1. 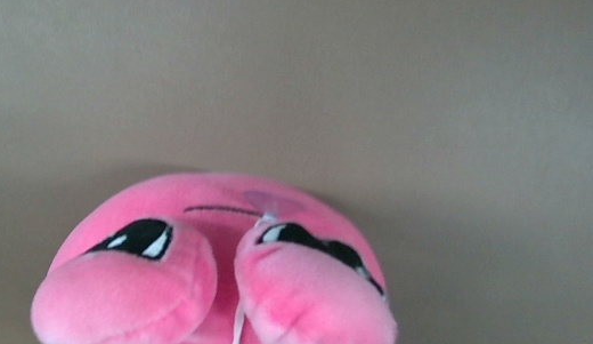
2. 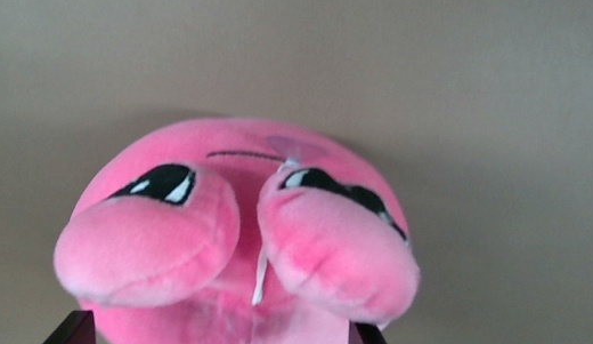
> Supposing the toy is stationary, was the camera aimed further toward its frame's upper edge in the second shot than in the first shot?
No.
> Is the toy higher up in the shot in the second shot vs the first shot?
Yes.
